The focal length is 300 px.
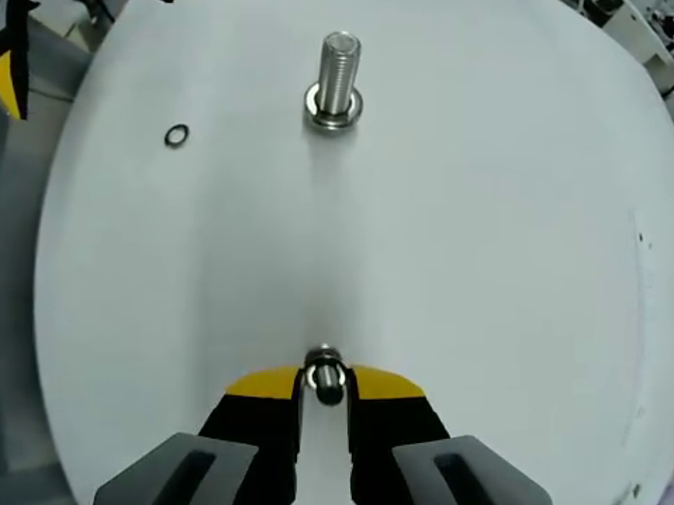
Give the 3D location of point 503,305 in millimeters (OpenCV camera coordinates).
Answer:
(109, 35, 172)

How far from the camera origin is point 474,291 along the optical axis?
17.1cm

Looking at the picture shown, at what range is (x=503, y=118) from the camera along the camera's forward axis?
0.20m

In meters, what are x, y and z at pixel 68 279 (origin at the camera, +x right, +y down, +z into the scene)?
(-0.180, 0.021, 0.140)

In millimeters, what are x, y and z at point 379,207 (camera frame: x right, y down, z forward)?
(25, -26, 172)

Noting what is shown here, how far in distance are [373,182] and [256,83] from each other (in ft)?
0.35

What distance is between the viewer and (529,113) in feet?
0.67

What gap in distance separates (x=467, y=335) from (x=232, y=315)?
0.14m

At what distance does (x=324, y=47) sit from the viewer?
117mm

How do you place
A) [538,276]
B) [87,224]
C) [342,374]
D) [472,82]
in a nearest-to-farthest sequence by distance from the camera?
[342,374] < [87,224] < [538,276] < [472,82]

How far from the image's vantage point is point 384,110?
184 millimetres

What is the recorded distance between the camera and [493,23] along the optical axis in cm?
22.8

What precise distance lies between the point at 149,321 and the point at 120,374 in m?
0.04

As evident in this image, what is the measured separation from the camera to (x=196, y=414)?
0.457 ft

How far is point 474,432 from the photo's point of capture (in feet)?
0.51

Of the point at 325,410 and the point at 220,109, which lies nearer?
the point at 325,410

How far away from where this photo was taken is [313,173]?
6.71 inches

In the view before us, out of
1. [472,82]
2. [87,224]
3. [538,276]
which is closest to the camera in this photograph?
[87,224]

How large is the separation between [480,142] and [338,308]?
0.506 ft

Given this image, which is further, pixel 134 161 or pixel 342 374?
pixel 134 161

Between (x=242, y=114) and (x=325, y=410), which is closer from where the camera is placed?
(x=325, y=410)

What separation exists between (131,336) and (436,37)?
33.2cm

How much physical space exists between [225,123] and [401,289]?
149 mm
